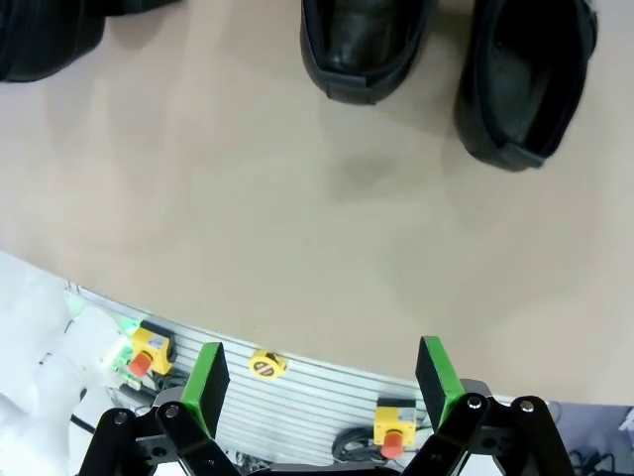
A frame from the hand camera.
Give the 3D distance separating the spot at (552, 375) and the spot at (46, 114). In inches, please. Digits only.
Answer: 27.1
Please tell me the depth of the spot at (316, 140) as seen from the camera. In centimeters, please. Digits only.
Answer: 28.5
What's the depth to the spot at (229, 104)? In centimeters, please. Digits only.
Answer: 28.4
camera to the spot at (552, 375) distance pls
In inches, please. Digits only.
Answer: 13.7
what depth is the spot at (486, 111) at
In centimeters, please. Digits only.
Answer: 16.7
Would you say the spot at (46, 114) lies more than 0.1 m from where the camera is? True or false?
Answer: True.
